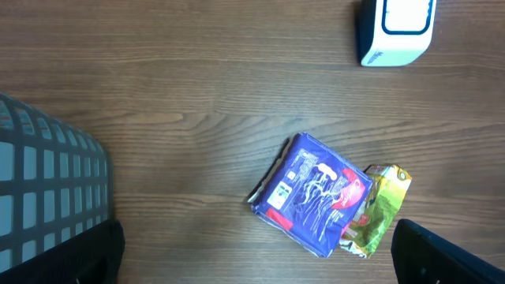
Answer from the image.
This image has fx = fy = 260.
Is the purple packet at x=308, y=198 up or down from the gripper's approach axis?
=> Down.
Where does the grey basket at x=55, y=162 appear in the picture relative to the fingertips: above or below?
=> Above.
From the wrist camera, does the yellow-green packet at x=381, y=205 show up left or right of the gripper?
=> Right.
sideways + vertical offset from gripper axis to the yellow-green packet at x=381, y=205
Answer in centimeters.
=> 17.6 centimeters right, 16.0 centimeters down.
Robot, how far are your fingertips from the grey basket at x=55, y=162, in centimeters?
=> 22.6 centimeters.
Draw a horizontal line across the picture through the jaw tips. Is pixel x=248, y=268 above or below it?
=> Below.
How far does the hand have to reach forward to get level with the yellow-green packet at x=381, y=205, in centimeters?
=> 20.7 centimeters.
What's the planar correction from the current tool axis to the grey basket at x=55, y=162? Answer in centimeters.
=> 18.0 centimeters left, 4.5 centimeters down.
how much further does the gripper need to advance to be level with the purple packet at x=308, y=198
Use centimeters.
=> 20.0 centimeters.
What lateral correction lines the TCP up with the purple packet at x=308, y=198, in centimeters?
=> 7.1 centimeters right.
